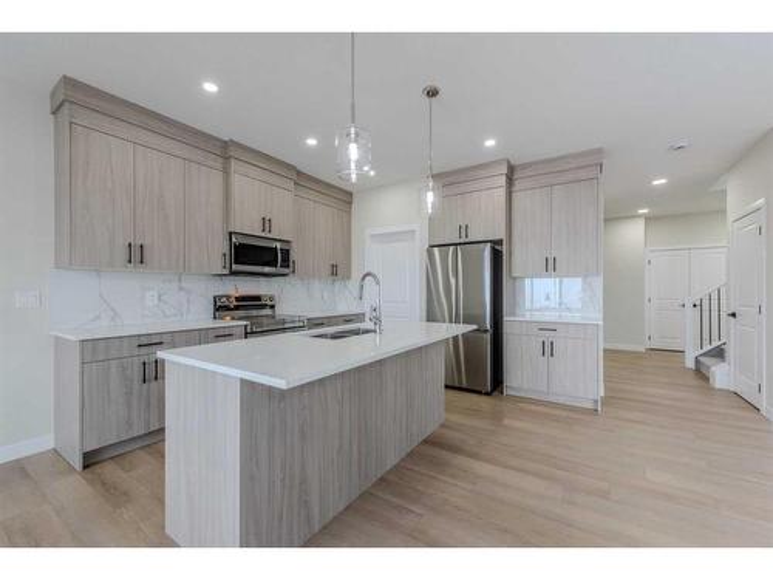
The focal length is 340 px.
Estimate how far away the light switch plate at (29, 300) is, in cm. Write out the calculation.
Edges: (14, 299), (41, 299)
Real span ≈ 20.3 cm
Span in the image = 41 - 14 = 27 px
Depth = focal length * real span / span in the image = 340 * 20.3 / 27 = 255.6 cm
